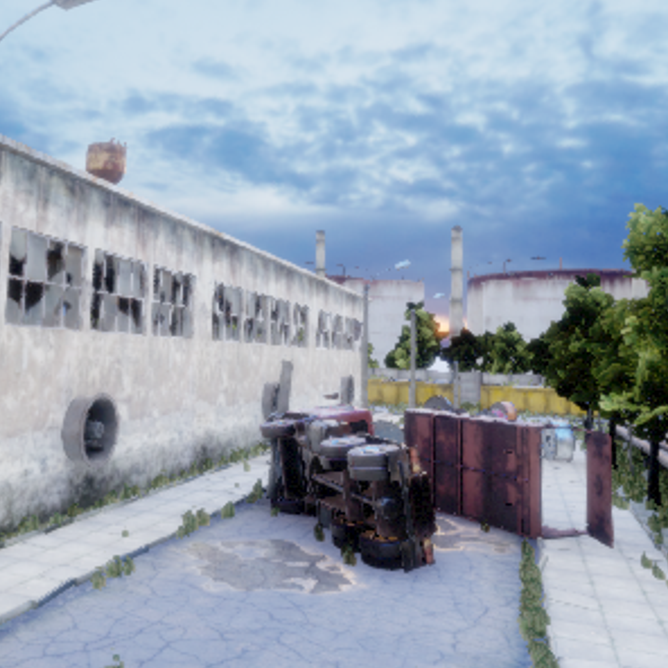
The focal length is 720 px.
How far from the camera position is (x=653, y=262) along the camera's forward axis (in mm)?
22481

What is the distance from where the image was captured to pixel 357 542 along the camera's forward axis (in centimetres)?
1941

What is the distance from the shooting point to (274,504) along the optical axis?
77.0 feet

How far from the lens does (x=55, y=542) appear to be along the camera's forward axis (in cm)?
1771

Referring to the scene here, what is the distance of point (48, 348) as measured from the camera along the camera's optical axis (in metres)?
19.5

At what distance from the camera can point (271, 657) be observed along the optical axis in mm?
12377

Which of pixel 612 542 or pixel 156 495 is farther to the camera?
pixel 156 495

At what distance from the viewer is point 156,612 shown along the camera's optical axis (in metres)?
13.8

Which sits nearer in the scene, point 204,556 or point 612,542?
point 204,556

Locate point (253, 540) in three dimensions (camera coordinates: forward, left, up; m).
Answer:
(19.70, 2.27, -5.42)

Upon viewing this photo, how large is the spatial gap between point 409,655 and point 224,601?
12.5ft

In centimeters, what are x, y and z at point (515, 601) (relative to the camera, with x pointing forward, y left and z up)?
(1662, -358, -548)

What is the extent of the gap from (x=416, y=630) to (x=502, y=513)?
31.3 feet

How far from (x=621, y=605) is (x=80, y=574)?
11.4m

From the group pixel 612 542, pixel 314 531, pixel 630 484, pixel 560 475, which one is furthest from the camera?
pixel 560 475

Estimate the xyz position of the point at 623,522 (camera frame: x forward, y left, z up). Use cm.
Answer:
(2595, -895, -588)

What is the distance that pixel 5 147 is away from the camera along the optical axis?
16.9m

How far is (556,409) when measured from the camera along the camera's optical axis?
246 ft

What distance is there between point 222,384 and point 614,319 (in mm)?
16602

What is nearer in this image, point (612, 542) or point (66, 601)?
point (66, 601)

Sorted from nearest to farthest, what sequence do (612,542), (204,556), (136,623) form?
1. (136,623)
2. (204,556)
3. (612,542)

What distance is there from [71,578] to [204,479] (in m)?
13.5

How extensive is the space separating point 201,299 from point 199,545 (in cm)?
1327
